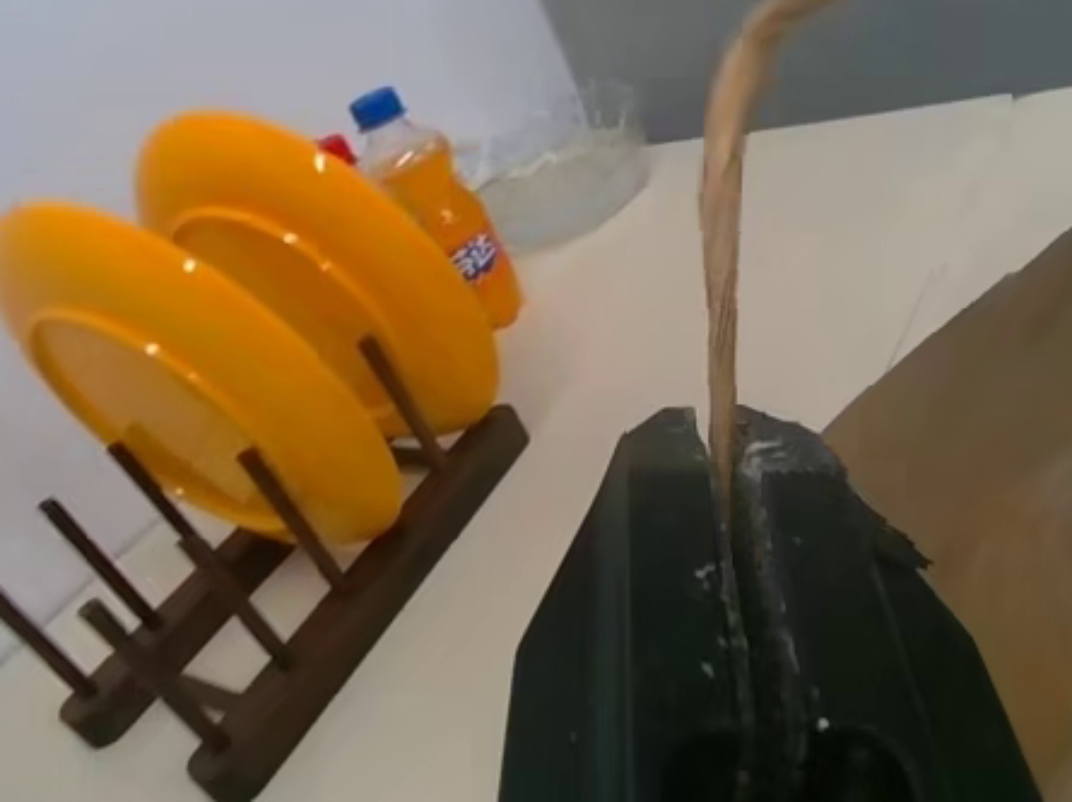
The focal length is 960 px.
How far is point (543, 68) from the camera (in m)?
0.797
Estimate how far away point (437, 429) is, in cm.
43.8
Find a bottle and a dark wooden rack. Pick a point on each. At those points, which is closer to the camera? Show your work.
Bottle: at (403, 155), depth ≈ 51.4 cm
Dark wooden rack: at (249, 730), depth ≈ 34.2 cm
Compare the depths: 34.2 < 51.4
Closer to the camera: dark wooden rack
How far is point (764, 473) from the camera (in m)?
0.075
